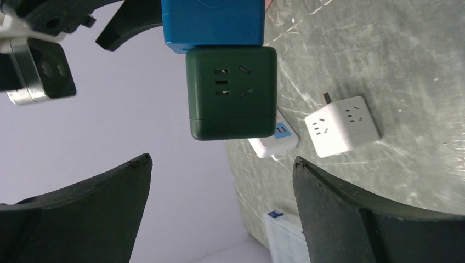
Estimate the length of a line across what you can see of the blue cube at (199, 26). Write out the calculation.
Real size ≈ 5.8 cm
Opposite edges: (163, 26), (264, 26)
Size in pixels = 264 − 163 = 101 px
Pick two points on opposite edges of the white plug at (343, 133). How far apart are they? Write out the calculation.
Real size ≈ 5.6 cm
Opposite edges: (332, 102), (350, 150)
Size in pixels = √((350 − 332)² + (150 − 102)²) = 51 px
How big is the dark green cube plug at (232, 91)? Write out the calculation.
Real size ≈ 5.7 cm
Opposite edges: (231, 46), (234, 138)
Size in pixels = √((234 − 231)² + (138 − 46)²) = 92 px
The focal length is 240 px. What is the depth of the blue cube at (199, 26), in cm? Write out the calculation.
Distance = focal length × real size / size in pixels = 240 × 5.8 / 101 = 13.8 cm
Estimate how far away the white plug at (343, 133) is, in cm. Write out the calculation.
Distance = focal length × real size / size in pixels = 240 × 5.6 / 51 = 26.4 cm
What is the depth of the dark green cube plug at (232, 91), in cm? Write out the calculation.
Distance = focal length × real size / size in pixels = 240 × 5.7 / 92 = 14.9 cm
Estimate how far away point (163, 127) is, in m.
0.73
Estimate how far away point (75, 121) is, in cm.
64.1
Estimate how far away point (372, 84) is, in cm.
27.3
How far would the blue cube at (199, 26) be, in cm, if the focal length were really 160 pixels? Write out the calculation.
Distance = focal length × real size / size in pixels = 160 × 5.8 / 101 = 9.2 cm
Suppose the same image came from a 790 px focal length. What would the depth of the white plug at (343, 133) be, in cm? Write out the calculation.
Distance = focal length × real size / size in pixels = 790 × 5.6 / 51 = 86.7 cm
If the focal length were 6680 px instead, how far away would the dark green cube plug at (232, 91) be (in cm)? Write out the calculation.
Distance = focal length × real size / size in pixels = 6680 × 5.7 / 92 = 413.9 cm
